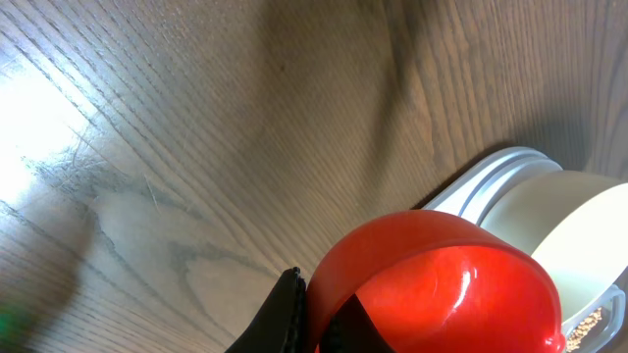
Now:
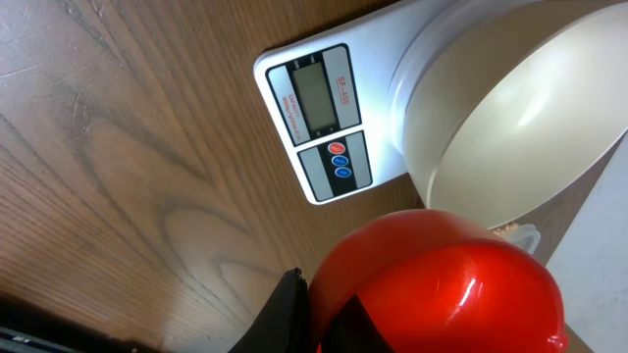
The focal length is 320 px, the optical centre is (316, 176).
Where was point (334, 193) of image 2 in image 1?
hidden
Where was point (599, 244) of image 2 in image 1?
out of view
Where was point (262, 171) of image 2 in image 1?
hidden
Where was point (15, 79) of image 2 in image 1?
[236, 313]
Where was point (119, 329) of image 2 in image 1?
out of view
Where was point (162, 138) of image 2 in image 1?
hidden
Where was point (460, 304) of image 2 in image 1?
moved
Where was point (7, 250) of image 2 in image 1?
out of view
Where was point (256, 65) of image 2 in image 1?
hidden
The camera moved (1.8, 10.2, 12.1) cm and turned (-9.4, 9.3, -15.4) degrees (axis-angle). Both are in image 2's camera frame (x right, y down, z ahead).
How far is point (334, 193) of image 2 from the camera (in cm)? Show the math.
Match in image 1: hidden, so can't triangulate
Depth ≈ 29.7 cm
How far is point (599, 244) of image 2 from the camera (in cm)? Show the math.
Match in image 1: out of view, so can't triangulate
Depth ≈ 61.3 cm
